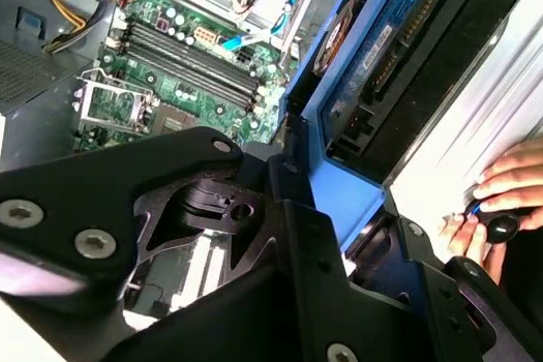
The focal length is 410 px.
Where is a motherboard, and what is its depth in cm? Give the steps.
Pixel: (164, 78)
Edges: (85, 71), (279, 63)
Size in the image = sqrt((279 - 85)^2 + (71 - 63)^2) = 194 px
True size: about 18.9 cm
Distance = focal length * true size / size in the image = 410 * 18.9 / 194 = 39.9 cm
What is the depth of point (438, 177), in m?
0.50
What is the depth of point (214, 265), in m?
0.48
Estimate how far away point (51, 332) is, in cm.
6.1
